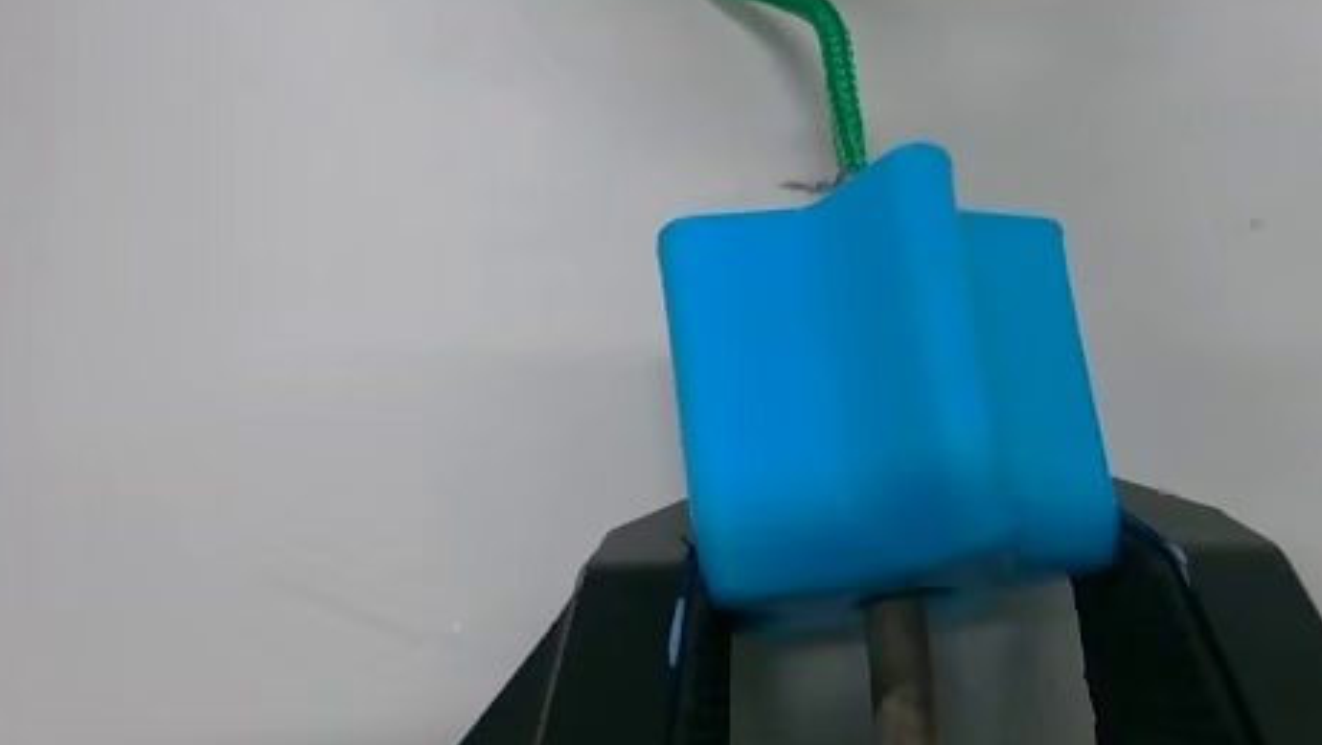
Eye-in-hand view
### Give me the range from the camera to the blue block.
approx. 0.08 m

### Give me the width of the blue block, please.
approx. 0.03 m

